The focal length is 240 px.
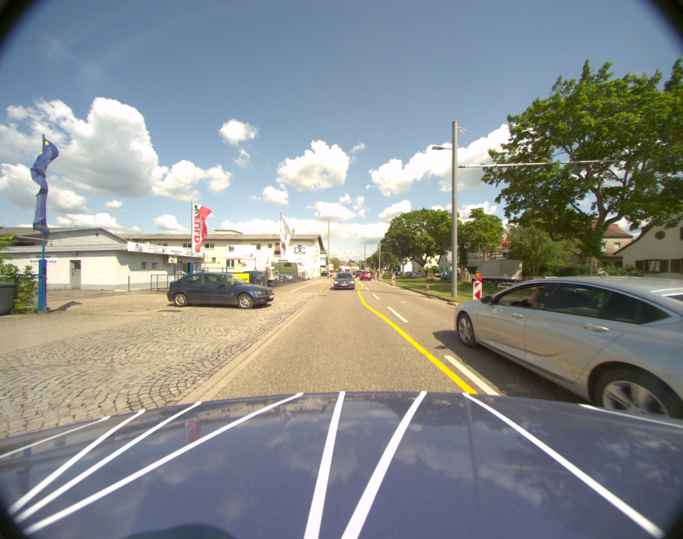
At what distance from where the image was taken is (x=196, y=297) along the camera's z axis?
30.6ft

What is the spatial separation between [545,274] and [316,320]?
122ft

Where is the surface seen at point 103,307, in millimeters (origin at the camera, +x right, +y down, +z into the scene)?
(-10868, 1589, 10877)

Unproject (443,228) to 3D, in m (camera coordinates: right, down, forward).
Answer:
(12.76, -5.59, 30.42)

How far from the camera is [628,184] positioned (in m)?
13.7

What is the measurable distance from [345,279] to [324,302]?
7.60 metres

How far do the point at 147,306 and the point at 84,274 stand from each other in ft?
32.4

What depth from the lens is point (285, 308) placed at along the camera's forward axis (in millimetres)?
10627

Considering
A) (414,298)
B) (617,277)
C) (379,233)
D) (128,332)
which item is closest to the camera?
(128,332)

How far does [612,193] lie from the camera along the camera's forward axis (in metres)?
17.9

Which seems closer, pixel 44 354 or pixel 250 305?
pixel 44 354

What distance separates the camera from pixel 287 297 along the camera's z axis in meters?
14.7

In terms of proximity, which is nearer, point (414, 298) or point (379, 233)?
point (414, 298)

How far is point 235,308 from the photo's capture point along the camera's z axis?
927 cm

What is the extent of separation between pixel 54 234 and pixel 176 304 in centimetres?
3414

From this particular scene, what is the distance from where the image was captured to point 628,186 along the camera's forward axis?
13.8 meters

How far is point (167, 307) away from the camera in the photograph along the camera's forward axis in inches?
409

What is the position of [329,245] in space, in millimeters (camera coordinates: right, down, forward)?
(-2779, -5523, 49603)

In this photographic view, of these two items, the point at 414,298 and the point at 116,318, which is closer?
the point at 116,318

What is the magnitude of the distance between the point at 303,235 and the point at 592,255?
134 feet

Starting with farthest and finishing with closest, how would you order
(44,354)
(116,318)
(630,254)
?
(630,254) → (116,318) → (44,354)

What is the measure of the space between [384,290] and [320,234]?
31521 millimetres

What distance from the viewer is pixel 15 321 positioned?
24.8 feet
